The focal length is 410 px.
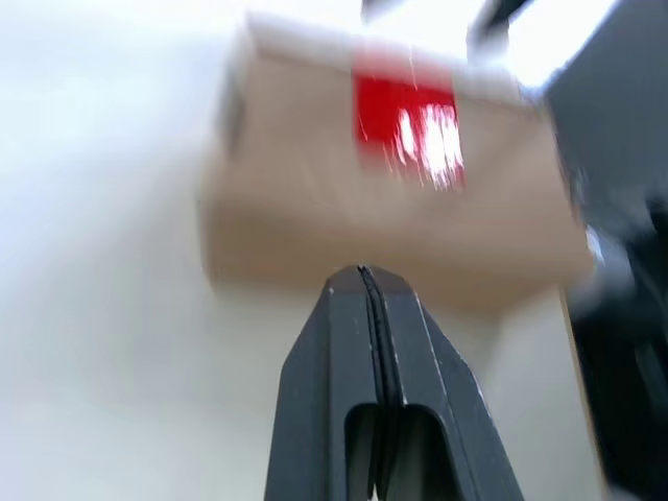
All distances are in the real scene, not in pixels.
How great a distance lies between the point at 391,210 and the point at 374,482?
104mm

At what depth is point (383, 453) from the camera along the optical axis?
0.201 ft

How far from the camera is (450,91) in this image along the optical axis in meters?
0.19

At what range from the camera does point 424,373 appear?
2.40 inches

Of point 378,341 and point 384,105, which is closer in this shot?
point 378,341

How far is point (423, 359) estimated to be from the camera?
63 mm

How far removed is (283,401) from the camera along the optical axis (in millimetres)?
60

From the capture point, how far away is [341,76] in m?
0.18

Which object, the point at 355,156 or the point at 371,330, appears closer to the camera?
the point at 371,330

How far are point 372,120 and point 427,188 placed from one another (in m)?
0.04

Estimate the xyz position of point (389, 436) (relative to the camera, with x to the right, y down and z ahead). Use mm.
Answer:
(8, 27, 60)

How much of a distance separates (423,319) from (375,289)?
11 millimetres

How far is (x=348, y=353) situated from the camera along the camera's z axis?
2.45 inches

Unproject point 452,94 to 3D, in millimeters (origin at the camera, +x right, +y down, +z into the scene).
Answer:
(55, -74, 192)

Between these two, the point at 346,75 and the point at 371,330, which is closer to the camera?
the point at 371,330

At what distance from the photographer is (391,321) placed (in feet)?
0.22

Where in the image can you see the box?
(304, 209)
